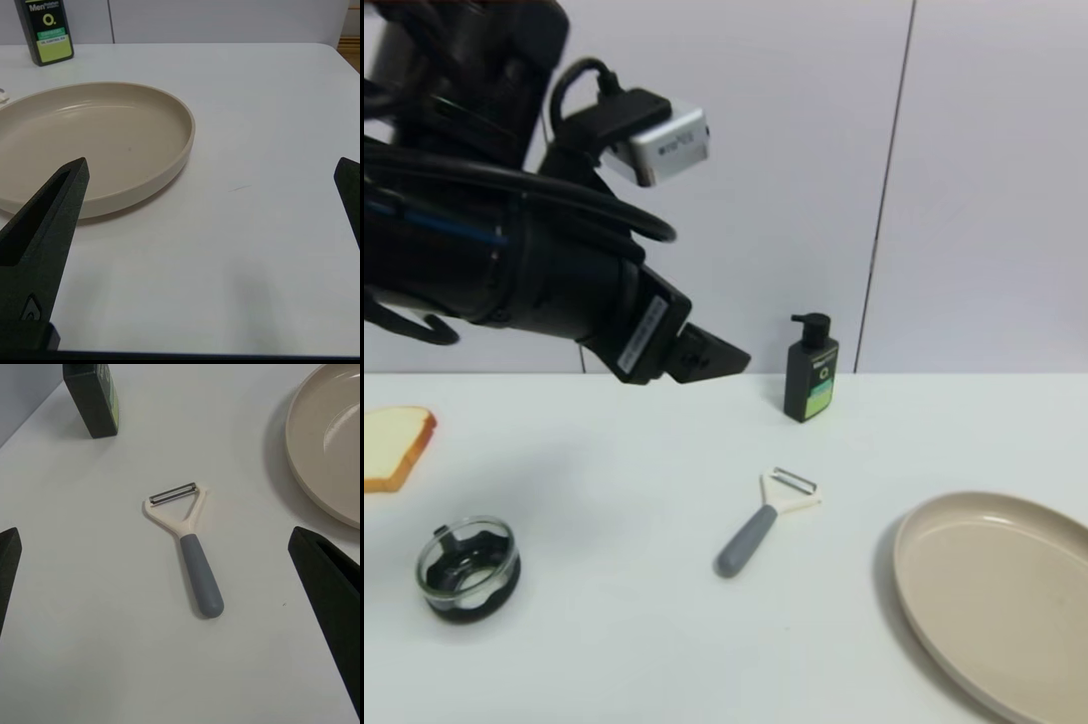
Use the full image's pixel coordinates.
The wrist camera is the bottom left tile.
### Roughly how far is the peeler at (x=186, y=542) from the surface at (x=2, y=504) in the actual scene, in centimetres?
approx. 23.3 cm

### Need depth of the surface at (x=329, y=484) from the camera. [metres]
approx. 0.386 m

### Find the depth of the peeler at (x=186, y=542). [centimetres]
approx. 36.8 cm

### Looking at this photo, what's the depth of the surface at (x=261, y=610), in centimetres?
approx. 35.7 cm

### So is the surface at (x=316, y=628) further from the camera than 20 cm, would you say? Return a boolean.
true

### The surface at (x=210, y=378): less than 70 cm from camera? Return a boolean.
true

